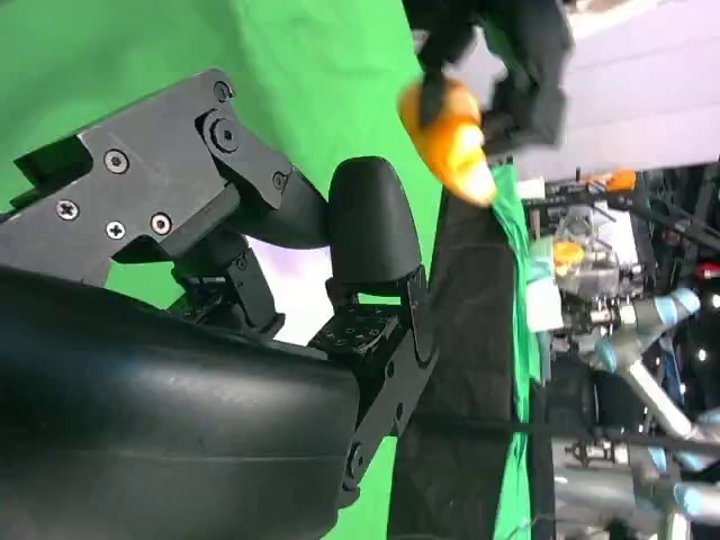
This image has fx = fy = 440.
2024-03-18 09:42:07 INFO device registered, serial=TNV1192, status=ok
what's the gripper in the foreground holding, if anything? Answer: nothing that i can see
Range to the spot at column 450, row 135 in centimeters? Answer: 23.5 centimetres
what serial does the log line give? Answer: TNV1192
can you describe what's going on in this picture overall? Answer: a black robot gripper is in the foreground over a bright green cloth, and another dark gripper at the top has a blurry orange and yellow object. the view is tilted, and the background on the right is a cluttered workspace with what look like grey and blue robot arms.
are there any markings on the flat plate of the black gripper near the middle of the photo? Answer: yes, it has a pattern of small, light square-like marks on it.
